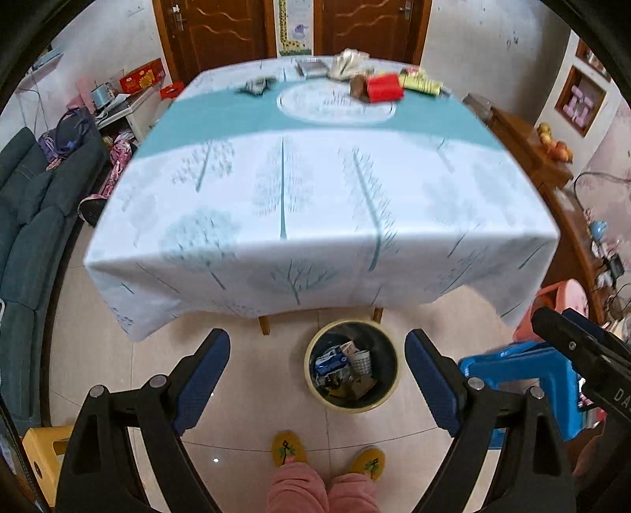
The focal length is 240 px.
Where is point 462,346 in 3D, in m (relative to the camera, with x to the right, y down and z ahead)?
(0.566, 0.303, 0.773)

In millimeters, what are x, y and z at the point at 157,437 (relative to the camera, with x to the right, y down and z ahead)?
(-45, 48, 45)

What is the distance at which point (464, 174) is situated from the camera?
10.07 inches

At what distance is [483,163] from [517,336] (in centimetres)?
91.7

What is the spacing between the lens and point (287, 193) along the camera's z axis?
23.3cm

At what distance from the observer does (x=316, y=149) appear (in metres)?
0.267

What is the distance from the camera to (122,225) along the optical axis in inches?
8.73

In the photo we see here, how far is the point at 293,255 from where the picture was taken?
217 millimetres

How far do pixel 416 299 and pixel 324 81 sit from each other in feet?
1.474

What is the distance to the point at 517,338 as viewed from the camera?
74.8 cm

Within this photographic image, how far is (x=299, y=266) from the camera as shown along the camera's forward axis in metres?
0.233

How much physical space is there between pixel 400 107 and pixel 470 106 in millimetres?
1413

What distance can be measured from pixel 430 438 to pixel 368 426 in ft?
0.808

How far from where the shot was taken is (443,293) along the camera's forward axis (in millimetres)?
346

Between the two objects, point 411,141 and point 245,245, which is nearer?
point 245,245

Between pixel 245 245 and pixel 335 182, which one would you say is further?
pixel 335 182

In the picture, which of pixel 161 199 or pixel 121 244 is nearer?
pixel 121 244
